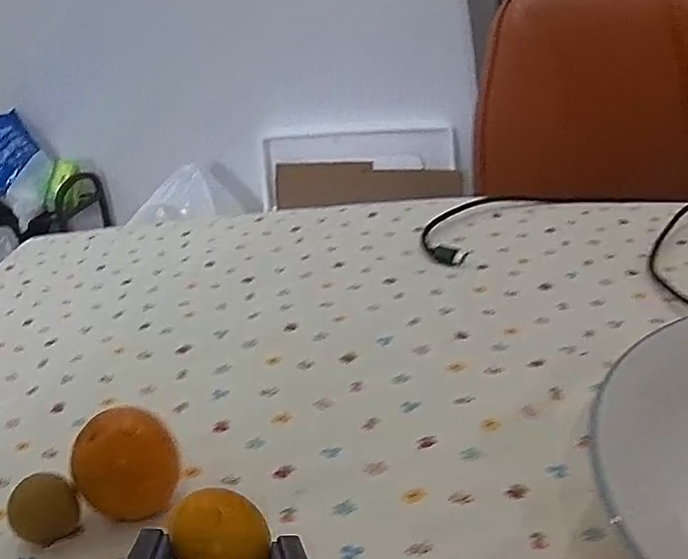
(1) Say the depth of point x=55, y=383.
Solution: 0.36 meters.
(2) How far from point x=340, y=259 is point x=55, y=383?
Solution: 0.19 meters.
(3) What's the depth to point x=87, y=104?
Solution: 1.84 meters.
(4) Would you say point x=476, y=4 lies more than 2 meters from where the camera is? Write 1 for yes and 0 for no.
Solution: 0
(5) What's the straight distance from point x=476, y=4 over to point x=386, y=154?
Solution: 0.41 meters.
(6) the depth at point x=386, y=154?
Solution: 1.72 meters.
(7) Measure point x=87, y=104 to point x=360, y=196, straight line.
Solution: 0.76 meters.
